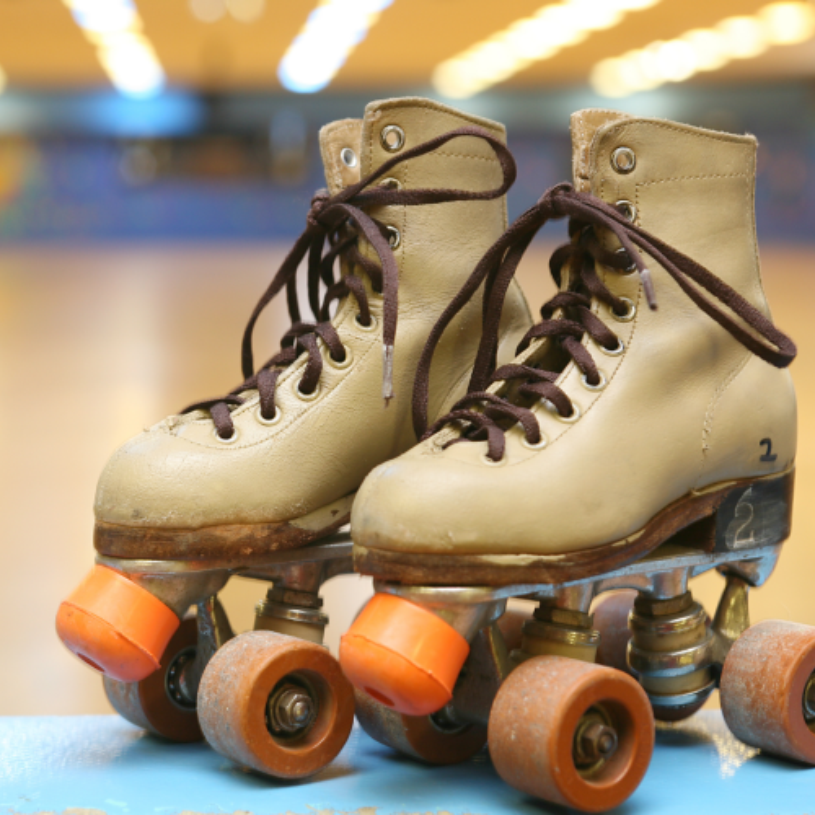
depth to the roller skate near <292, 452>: 70.9 centimeters
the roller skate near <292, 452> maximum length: 28.6 centimeters
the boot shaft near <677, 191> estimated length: 11.4 centimeters
